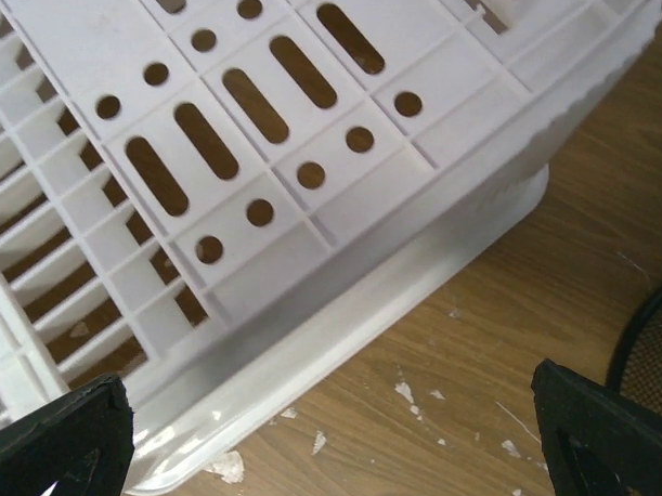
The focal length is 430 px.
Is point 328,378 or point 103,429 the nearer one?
point 103,429

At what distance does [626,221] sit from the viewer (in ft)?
0.856

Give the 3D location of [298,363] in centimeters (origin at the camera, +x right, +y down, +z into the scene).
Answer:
(-1.9, 6.8, 25.0)

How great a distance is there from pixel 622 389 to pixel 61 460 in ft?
0.907

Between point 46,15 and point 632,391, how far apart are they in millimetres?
368

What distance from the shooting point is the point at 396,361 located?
0.836ft

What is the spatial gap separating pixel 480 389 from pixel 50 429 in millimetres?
230

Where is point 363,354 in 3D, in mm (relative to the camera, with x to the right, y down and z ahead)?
(20, 65, 256)

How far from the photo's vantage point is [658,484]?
6.0 cm

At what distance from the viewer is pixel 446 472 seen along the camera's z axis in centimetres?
24.3

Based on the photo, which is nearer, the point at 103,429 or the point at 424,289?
the point at 103,429

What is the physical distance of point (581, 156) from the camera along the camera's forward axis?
0.887ft

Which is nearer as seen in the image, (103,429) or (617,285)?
(103,429)

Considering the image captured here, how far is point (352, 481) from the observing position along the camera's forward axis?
0.244 m

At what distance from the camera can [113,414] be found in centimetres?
8.8

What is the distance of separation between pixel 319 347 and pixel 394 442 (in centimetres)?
7.1

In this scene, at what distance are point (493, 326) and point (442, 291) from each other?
36 mm

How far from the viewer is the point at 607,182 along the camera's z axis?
0.873 ft

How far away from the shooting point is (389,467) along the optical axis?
244mm

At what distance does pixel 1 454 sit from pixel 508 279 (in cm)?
25.3

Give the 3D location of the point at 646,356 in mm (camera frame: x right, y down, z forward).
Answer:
(185, 64, 245)
